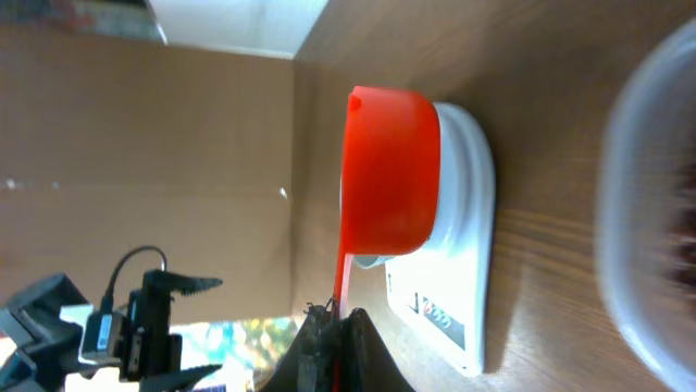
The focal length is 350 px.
Who is nearer to the camera, the spot at column 172, row 160 or the spot at column 352, row 75?
[A] the spot at column 172, row 160
[B] the spot at column 352, row 75

B

Work out how far the spot at column 566, row 103 is from the spot at column 206, row 195.
[A] 3047 millimeters
[B] 998 millimeters
[C] 1744 millimeters
[D] 5323 millimeters

B

What's the z-distance of the spot at column 487, row 161 from the camera?
[A] 148 millimeters
[B] 469 millimeters
[C] 835 millimeters
[D] 264 millimeters

D

